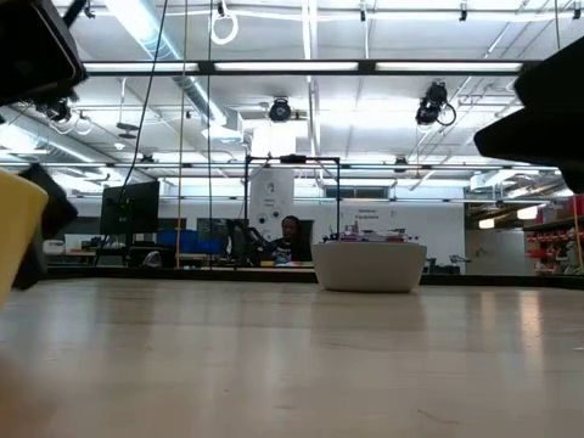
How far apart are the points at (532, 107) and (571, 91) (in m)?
0.012
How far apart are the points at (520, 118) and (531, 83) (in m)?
0.049
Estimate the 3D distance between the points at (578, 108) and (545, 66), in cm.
1.8
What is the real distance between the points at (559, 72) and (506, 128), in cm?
4.6
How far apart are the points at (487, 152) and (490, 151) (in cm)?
0.2
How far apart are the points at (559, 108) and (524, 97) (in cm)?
1.3
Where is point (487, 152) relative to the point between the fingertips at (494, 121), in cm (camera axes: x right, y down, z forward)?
0.5, 1.0, 1.8
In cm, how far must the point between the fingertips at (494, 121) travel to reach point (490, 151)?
2.1
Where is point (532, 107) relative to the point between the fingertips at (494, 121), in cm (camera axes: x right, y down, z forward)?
0.3, 0.1, -2.2
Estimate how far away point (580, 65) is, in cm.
13.1
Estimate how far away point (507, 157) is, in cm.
18.1
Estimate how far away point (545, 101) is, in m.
0.133
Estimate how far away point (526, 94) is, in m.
0.135
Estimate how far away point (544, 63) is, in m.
0.135
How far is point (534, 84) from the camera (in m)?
0.135
